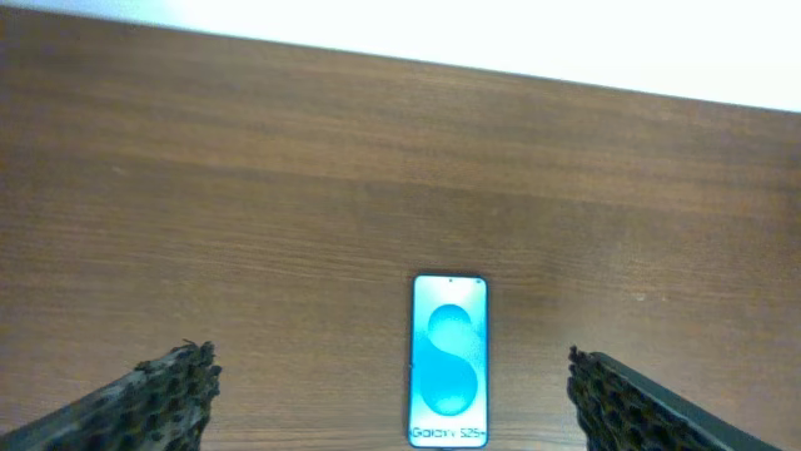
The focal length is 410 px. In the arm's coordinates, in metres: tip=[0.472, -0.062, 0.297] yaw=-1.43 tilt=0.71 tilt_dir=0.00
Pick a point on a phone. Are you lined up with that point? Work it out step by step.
Phone: pixel (448, 358)
Where the gripper would land if it went straight down: (359, 338)
Error right in the image ≈ 0.085 m
Error up in the image ≈ -0.018 m
Image right, in the arm's axes = (cos(yaw), sin(yaw)) = (cos(-1.43), sin(-1.43)) = (0.140, -0.990)
Image up, in the arm's axes = (-sin(yaw), cos(yaw)) = (0.990, 0.140)
Move = error right · image right + error up · image up = 0.085 · (0.140, -0.990) + (-0.018) · (0.990, 0.140) = (-0.006, -0.087) m
New position = tip + move = (0.472, -0.062) + (-0.006, -0.087) = (0.466, -0.149) m
Length of the move = √((-0.006)² + (-0.087)²) = 0.087 m
Lined up (within 0.02 m)? 0.087 ≥ 0.02, so no
